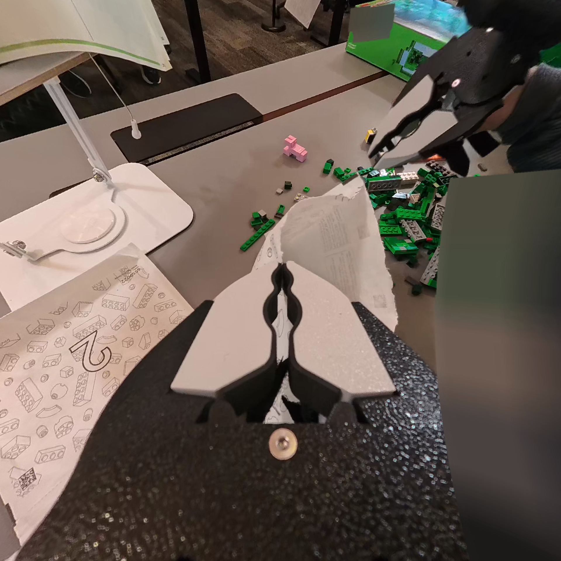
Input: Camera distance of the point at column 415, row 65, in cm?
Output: 50.1 centimeters.
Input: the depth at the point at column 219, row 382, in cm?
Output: 6.5 centimeters.
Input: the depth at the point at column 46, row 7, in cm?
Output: 15.5 centimeters.
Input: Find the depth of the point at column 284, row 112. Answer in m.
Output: 0.460 meters.
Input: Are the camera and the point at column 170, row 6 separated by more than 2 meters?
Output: Yes.
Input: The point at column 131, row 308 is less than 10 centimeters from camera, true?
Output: No.
